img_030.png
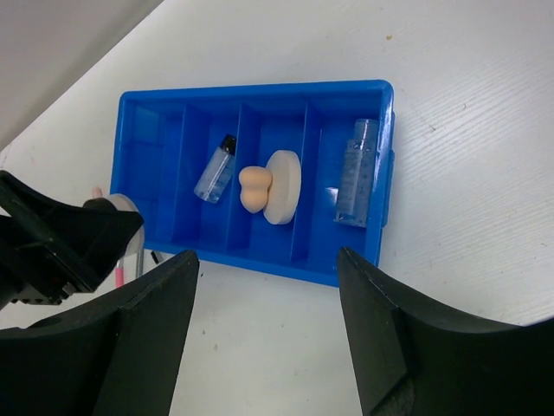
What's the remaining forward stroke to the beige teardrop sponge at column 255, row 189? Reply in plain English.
Projected onto the approach axis, the distance from the fingertips to the beige teardrop sponge at column 255, row 189 comes to 0.197 m.
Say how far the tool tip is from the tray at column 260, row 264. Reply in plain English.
The gap between the jaw tips and the tray at column 260, row 264 is about 0.216 m.
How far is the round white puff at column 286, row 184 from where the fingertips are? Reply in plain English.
From the end effector fingertips to the round white puff at column 286, row 184 it is 0.227 m.
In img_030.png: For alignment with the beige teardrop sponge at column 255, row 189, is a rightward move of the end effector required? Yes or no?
no
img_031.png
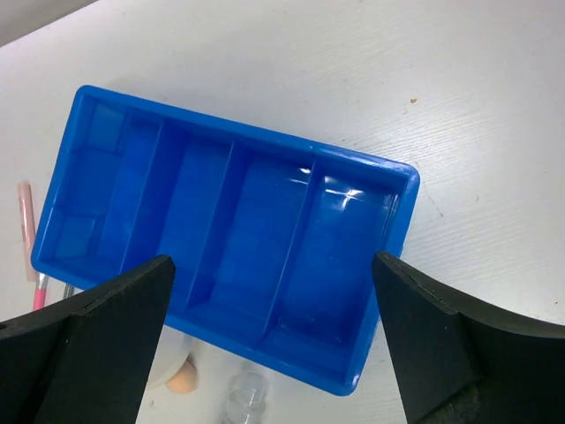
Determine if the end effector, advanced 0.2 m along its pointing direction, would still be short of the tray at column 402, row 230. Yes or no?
no
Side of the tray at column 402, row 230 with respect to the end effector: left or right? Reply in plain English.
In the photo, the tray at column 402, row 230 is found to the right of the gripper.
